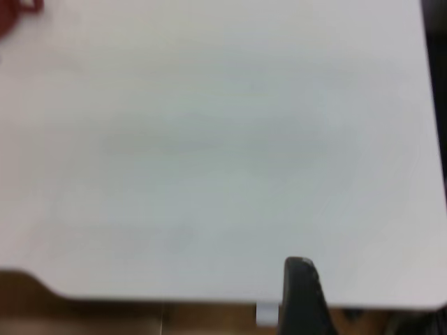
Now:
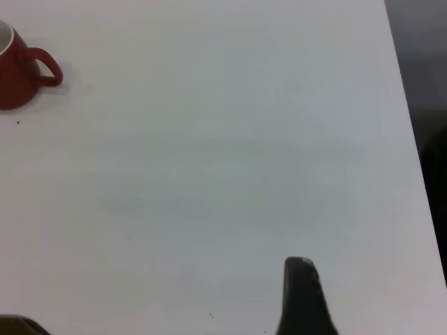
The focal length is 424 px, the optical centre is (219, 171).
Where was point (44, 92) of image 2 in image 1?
[25, 20]
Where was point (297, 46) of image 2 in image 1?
out of view
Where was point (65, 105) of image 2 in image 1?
[48, 34]
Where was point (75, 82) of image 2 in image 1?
[58, 8]
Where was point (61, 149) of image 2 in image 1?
[47, 84]
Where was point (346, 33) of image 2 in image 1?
out of view
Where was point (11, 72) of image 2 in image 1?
out of view
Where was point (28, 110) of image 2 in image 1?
[10, 41]
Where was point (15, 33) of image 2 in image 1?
out of view
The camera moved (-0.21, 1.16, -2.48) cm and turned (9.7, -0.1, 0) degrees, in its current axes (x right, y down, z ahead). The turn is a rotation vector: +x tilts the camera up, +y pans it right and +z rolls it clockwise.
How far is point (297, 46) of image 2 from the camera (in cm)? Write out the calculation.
In image 1: out of view, so can't triangulate
Depth ≈ 62.4 cm
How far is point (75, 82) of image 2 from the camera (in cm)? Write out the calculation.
In image 1: (58, 8)
Lens distortion: small
Corrected for the turn = (58, 8) rotated by (-9.7, 0.1, 0) degrees = (67, 86)
Disparity in x = 67 - 75 = -8 px, too small to triangulate
Depth ≈ 58.9 cm
